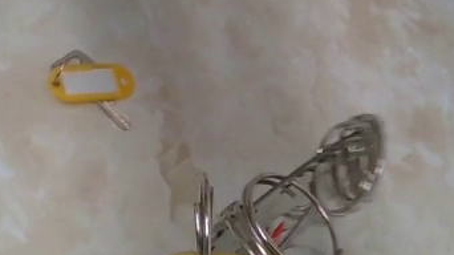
(1) What size is the yellow tag seen at [84, 81] along its longest edge? Roughly is fine.
Solution: 47 millimetres.
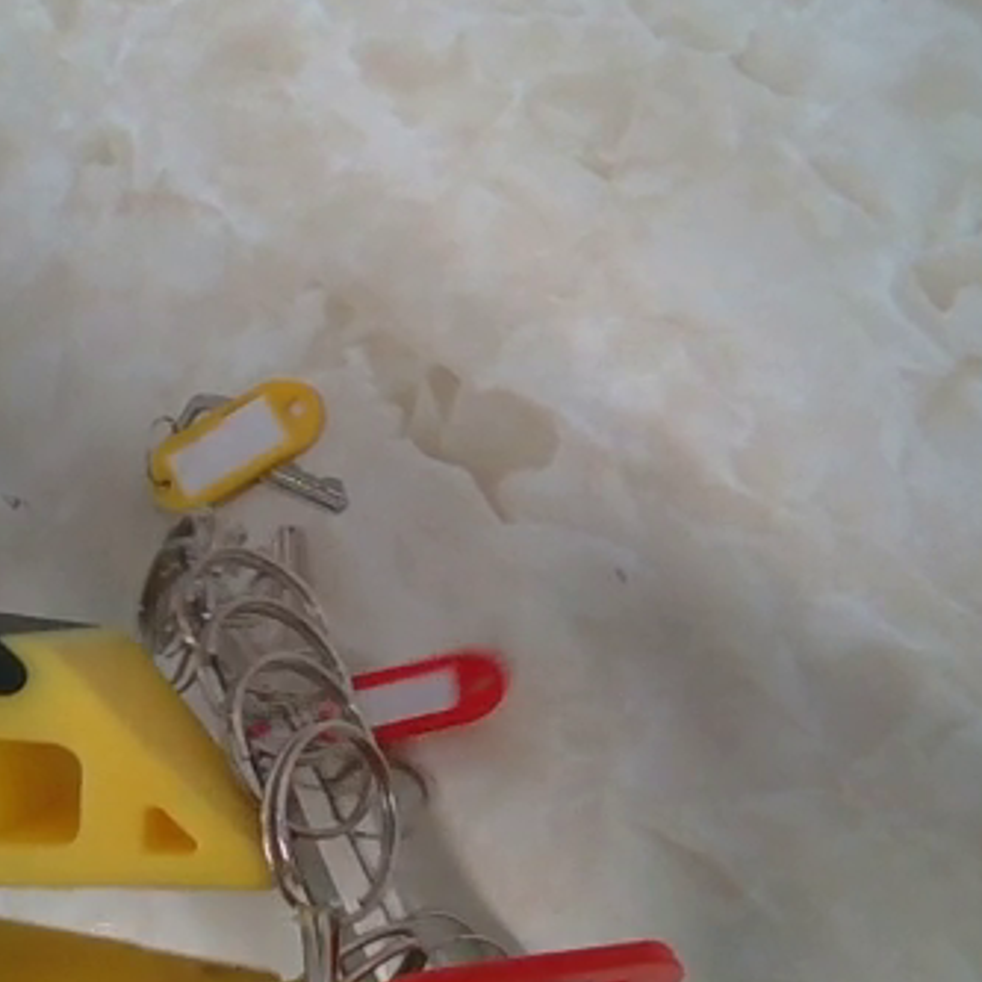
(2) What size is the yellow-tagged key seen at [269, 426] along its longest edge? Roughly is fine.
Solution: 49 millimetres.
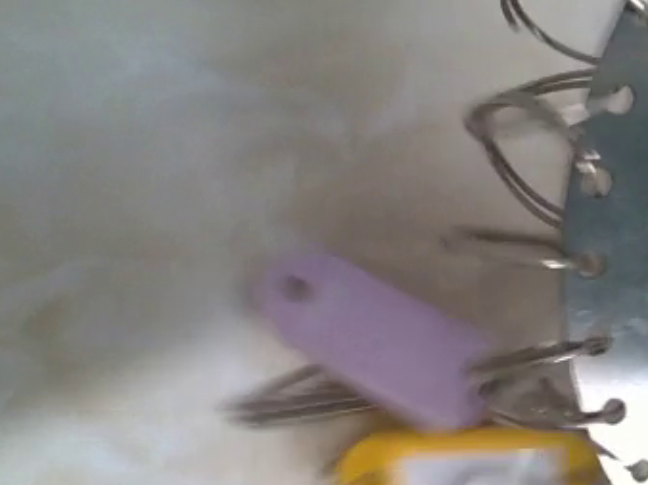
(3) What size is the purple-tagged key seen at [388, 346] along its longest edge? Roughly is fine.
Solution: 46 millimetres.
